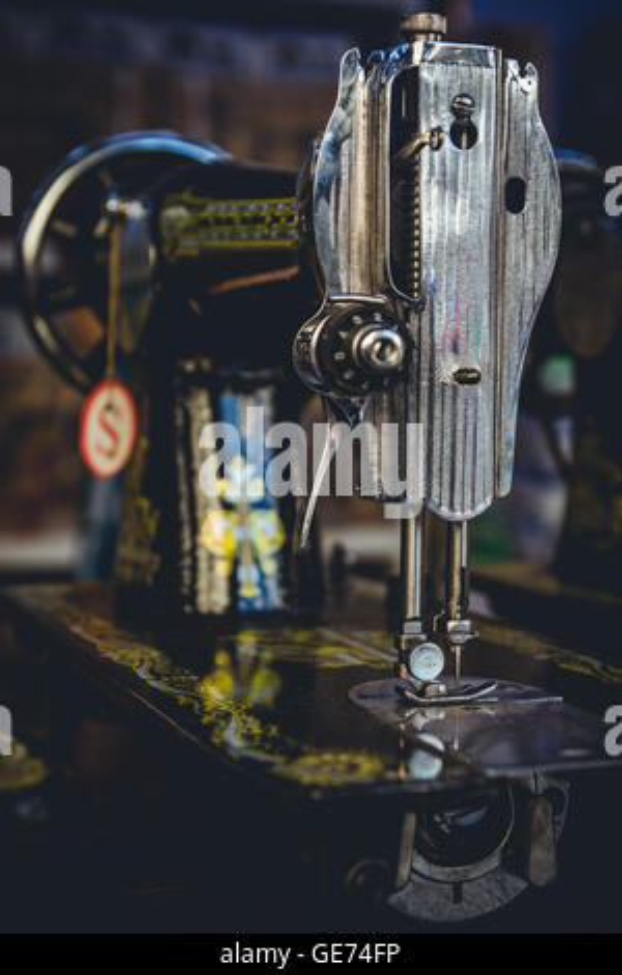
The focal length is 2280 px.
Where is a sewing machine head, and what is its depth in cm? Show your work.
Position in the image: (432, 295)
Endpoints: (426, 700), (432, 15)
Size in the image = sqrt((432 - 426)**2 + (700 - 15)**2) = 685 px
Physical size ~ 22.3 cm
Depth = focal length * physical size / size in the image = 2280 * 22.3 / 685 = 74.2 cm
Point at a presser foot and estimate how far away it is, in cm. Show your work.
Position in the image: (444, 693)
Endpoints: (399, 693), (496, 687)
Size in the image = sqrt((496 - 399)**2 + (693 - 687)**2) = 97 px
Physical size ~ 3.2 cm
Depth = focal length * physical size / size in the image = 2280 * 3.2 / 97 = 75.2 cm
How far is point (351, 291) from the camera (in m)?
0.746
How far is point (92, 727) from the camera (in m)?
0.905
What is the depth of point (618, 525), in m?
0.966
